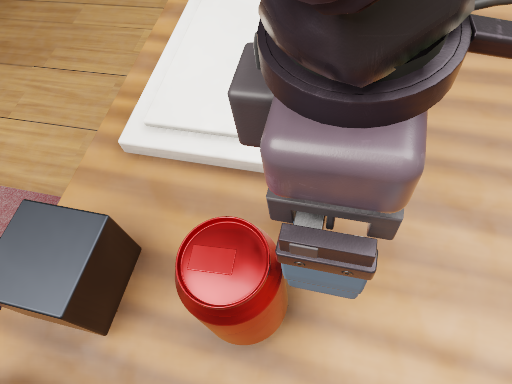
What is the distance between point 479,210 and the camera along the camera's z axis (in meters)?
0.297

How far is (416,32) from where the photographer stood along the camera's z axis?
11.1 centimetres

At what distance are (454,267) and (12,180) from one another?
148.0 cm

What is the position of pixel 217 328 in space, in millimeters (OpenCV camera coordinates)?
(-21, 73, 210)

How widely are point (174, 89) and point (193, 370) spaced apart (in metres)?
0.240

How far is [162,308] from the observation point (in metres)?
0.289

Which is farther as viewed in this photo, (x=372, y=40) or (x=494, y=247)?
(x=494, y=247)

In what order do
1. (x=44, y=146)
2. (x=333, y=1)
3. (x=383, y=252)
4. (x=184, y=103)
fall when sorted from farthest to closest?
(x=44, y=146)
(x=184, y=103)
(x=383, y=252)
(x=333, y=1)

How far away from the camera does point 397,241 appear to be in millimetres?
293

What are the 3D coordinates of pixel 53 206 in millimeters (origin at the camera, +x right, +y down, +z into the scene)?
(-140, 10, 270)

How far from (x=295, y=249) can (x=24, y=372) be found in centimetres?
24.1

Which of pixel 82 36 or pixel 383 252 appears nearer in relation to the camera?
pixel 383 252

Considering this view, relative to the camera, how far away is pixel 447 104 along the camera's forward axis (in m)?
0.350

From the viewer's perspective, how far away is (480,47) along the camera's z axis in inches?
5.10

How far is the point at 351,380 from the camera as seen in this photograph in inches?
9.89

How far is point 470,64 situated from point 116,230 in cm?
34.9

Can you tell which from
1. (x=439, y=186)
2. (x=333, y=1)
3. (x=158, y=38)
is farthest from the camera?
(x=158, y=38)

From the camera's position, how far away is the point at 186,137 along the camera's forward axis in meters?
0.343

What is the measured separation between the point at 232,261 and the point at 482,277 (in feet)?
0.612

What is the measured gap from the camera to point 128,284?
0.988ft

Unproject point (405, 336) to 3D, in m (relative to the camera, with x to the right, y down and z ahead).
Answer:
(0.100, 0.096, 0.260)

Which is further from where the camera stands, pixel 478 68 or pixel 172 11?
pixel 172 11

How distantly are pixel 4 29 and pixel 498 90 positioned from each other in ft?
6.990
